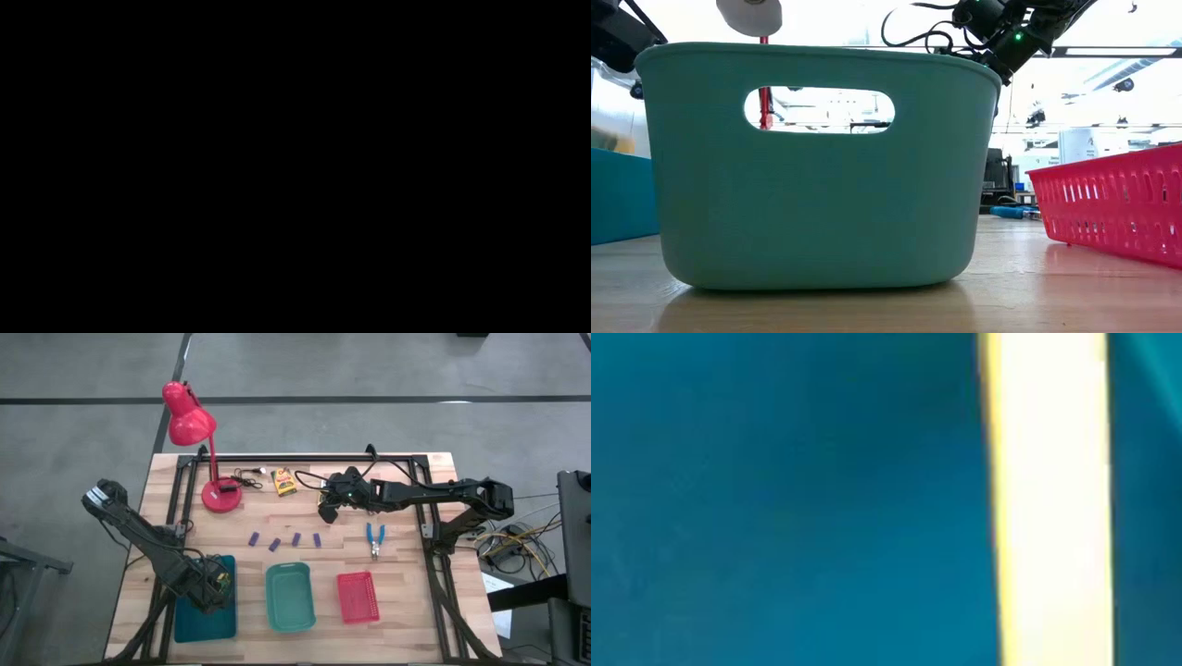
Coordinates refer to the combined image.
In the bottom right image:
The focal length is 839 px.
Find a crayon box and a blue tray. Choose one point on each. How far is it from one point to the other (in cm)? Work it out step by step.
Crayon box: at (1051, 574), depth ≈ 7.5 cm
Blue tray: at (602, 574), depth ≈ 16.9 cm
Offset in the image plane ≈ 8.2 cm
Depth offset = 16.9 - 7.5 = 9.4 cm
Total distance = √(offset in the image plane² + depth offset²) = √(8.2² + 9.4²) = 12.5 cm
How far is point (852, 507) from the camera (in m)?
0.172
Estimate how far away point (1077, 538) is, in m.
0.075
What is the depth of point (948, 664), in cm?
18.5
